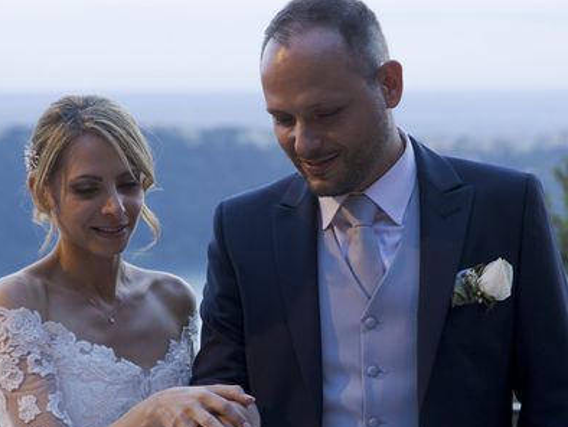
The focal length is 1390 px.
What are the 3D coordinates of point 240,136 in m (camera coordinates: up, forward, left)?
(0.66, 11.87, 0.38)

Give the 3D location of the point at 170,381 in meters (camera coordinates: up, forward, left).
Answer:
(-0.36, 2.97, 0.24)

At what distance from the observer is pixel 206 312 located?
8.63 ft

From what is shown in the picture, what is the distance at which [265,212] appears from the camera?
103 inches

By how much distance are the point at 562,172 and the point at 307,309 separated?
7.04m

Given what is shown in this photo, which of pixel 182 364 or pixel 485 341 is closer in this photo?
pixel 485 341

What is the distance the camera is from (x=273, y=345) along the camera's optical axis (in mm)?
2498

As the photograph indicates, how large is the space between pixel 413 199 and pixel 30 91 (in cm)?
1740

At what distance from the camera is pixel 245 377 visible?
258 cm

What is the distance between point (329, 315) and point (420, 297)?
17cm

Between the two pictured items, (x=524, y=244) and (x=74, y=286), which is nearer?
(x=524, y=244)

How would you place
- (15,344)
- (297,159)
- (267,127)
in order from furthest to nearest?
(267,127) → (15,344) → (297,159)

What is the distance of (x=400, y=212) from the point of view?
2545 millimetres

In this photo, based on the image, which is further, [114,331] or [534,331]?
[114,331]

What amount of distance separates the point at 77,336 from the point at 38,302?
0.36 feet

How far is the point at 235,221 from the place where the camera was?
2.63 metres

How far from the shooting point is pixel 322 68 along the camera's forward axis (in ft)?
7.68

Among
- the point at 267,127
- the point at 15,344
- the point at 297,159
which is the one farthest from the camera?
the point at 267,127

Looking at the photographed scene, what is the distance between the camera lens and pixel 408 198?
2567 millimetres

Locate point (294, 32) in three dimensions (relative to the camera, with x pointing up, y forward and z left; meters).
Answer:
(0.31, 2.36, -0.02)

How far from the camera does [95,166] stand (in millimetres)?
2859

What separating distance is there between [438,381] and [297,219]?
408mm

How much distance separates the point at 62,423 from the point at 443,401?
797 millimetres
